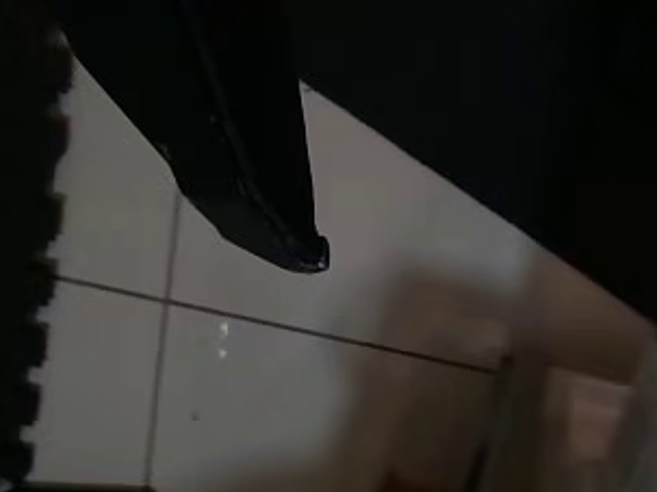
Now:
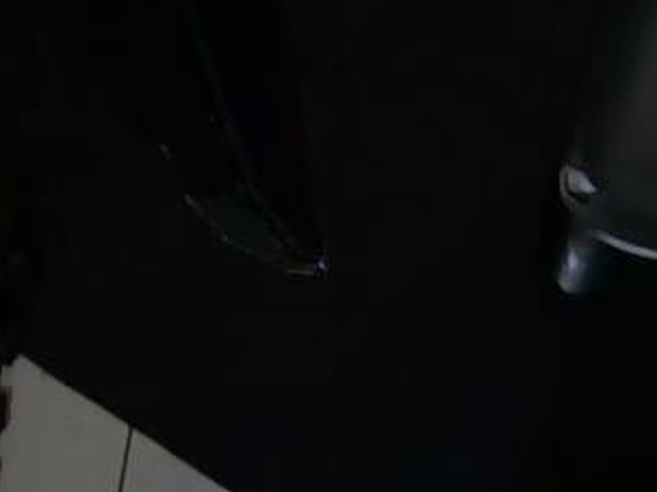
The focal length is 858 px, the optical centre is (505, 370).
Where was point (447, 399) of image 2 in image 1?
out of view
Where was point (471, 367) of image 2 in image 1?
out of view
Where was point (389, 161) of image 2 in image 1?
out of view
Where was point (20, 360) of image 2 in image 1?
out of view
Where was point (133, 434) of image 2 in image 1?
hidden
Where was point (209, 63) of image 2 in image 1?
on the gripper
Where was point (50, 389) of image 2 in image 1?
out of view
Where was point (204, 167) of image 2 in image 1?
on the gripper
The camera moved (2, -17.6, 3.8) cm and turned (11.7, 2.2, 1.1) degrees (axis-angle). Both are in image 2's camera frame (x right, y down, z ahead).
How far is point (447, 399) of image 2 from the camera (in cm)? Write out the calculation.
Same point in image 1: out of view, so can't triangulate
Estimated depth ≈ 64.0 cm
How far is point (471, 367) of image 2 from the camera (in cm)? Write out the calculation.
Same point in image 1: out of view, so can't triangulate
Estimated depth ≈ 63.9 cm
